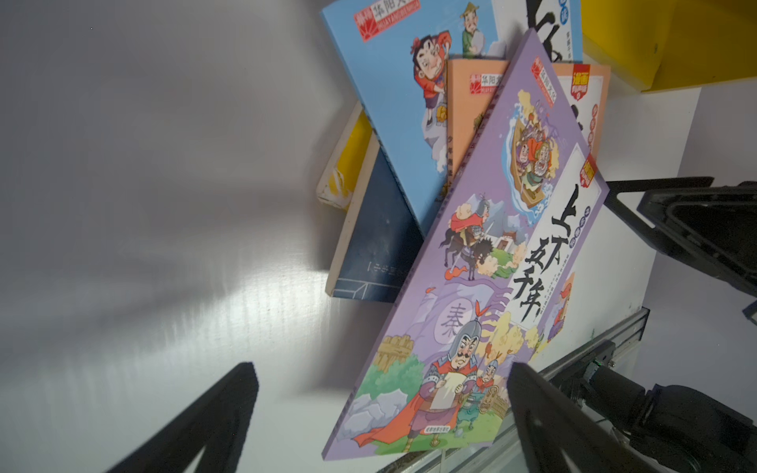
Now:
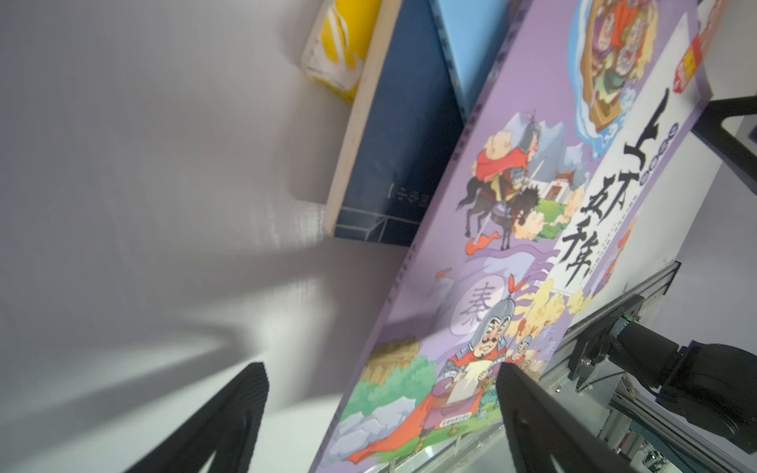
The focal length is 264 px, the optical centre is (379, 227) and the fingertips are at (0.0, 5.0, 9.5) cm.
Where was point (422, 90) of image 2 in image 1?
[388, 209]
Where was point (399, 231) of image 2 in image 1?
[377, 291]
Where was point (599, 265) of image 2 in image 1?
[548, 309]
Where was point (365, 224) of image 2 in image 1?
[352, 288]
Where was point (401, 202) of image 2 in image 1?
[376, 272]
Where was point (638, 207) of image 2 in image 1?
[572, 264]
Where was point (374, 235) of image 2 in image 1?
[358, 295]
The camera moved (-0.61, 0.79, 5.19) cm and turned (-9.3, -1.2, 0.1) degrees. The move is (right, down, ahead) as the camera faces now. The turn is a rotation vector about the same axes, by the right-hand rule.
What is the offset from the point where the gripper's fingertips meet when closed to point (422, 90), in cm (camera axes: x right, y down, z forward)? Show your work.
Same point in image 1: (388, 209)
Lens distortion: small, but non-square pixels can throw off triangulation
Depth by eye ≈ 7.9 cm
Right of the camera ≈ 1.3 cm
Down from the camera ≈ -3.9 cm
Offset = (right, down, depth) - fingertips = (1.3, -3.9, 7.9) - (0.0, 5.0, 9.5) = (1.3, -8.9, -1.6) cm
Between the fingers? no
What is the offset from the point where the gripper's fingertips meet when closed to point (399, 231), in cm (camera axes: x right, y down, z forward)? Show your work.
Same point in image 1: (377, 291)
Lens distortion: small, but non-square pixels can throw off triangulation
Depth by eye ≈ 9.4 cm
Right of the camera = (x - centre x) * depth / focal length = (399 - 379) * 9.4 / 264 = 0.7 cm
Down from the camera = (y - centre y) * depth / focal length = (231 - 227) * 9.4 / 264 = 0.1 cm
Offset = (right, down, depth) - fingertips = (0.7, 0.1, 9.4) - (0.0, 5.0, 9.5) = (0.7, -4.9, -0.1) cm
Between the fingers? no
